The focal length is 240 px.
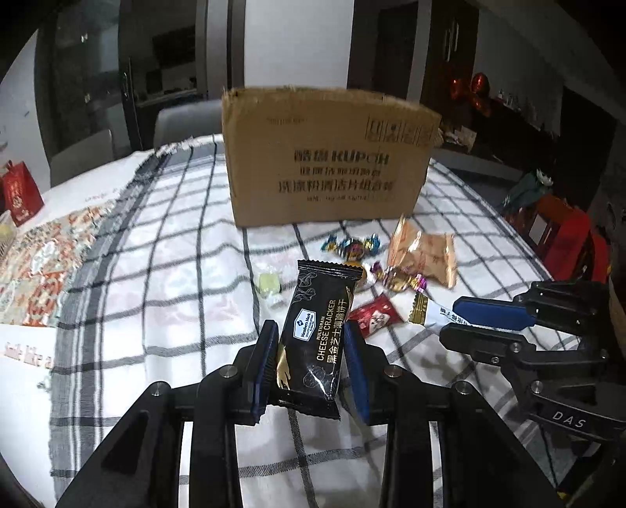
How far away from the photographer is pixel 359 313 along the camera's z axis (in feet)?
0.62

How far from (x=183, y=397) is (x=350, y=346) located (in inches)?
2.84

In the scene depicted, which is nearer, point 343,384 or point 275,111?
point 343,384

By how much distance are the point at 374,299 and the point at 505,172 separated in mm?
3397

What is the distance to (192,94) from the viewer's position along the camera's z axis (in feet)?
7.43

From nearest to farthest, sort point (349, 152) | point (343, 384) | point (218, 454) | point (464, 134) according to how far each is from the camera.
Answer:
point (218, 454) < point (343, 384) < point (349, 152) < point (464, 134)

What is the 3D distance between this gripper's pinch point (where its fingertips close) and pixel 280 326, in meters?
0.07

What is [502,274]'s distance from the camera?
0.818 feet

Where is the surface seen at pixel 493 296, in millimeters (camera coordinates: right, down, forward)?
(217, 36, 223)

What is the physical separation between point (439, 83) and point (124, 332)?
289.9 cm

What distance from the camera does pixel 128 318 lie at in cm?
18.1

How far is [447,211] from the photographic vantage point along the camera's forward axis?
34.2 cm

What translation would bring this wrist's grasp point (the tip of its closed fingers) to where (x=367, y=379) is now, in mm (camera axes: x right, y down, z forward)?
(21, 6, -54)

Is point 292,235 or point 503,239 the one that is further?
point 503,239

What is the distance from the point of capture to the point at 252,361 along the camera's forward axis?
8.7cm

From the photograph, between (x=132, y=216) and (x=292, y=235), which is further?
(x=132, y=216)

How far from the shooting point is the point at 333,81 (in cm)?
110.4

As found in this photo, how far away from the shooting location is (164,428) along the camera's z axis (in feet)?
0.16

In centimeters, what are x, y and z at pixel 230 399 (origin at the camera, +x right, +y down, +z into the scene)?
(-2.7, 4.5, 6.9)

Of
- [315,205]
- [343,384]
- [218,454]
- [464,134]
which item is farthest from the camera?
[464,134]

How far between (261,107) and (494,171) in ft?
10.58

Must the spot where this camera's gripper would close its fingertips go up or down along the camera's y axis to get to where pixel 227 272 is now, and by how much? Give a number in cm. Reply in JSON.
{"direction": "up", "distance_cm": 2.7}

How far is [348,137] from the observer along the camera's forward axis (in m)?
0.21

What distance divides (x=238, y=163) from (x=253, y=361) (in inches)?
7.54

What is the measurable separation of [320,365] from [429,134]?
257 millimetres

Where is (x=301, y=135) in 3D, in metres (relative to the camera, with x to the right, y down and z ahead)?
(-0.008, -0.123, 0.204)

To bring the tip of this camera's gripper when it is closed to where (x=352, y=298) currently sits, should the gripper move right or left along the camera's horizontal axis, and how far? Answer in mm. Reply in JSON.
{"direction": "right", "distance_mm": 24}
